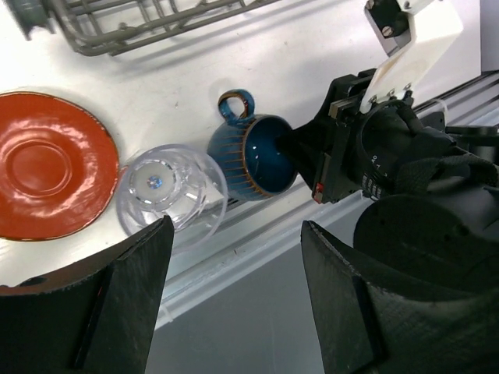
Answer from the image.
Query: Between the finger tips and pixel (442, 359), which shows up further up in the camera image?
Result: the finger tips
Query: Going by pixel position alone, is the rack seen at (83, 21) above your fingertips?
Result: yes
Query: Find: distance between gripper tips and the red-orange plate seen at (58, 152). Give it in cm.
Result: approx 19.0 centimetres
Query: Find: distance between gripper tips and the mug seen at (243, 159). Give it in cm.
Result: approx 12.1 centimetres
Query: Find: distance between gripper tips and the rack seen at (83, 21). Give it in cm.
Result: approx 22.7 centimetres
